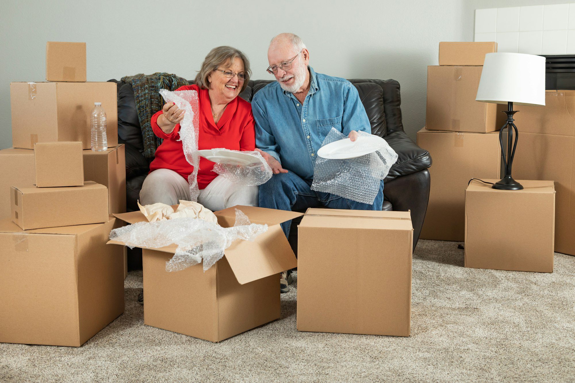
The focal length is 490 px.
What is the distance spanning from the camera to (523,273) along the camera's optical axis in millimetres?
2254

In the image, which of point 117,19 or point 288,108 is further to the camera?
point 117,19

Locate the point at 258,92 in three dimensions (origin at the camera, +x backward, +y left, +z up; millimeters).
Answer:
(-2285, 136, 463)

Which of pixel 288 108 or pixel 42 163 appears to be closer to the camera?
pixel 42 163

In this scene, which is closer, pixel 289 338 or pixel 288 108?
pixel 289 338

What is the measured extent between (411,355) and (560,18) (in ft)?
7.76

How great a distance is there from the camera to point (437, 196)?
2.77 metres

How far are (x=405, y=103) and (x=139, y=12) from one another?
1848mm

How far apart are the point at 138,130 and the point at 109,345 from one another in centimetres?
138

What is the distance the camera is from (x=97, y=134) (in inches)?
78.8

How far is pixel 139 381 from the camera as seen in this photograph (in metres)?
1.32

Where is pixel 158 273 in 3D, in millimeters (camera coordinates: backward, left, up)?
(-1604, 424, -271)

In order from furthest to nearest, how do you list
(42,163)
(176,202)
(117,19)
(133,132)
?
(117,19)
(133,132)
(176,202)
(42,163)

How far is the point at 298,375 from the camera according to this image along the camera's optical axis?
53.3 inches

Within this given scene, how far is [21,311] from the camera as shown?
150 cm

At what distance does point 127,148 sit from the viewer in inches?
101

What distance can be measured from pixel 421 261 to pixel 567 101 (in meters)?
1.09

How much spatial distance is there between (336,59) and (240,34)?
65 cm

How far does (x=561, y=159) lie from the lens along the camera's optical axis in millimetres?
2490

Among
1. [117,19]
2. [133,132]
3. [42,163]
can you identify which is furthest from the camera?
[117,19]

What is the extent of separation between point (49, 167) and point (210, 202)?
0.73 metres

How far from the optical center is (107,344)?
5.05 ft

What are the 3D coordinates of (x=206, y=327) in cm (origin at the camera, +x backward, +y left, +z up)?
(-154, 26, -43)
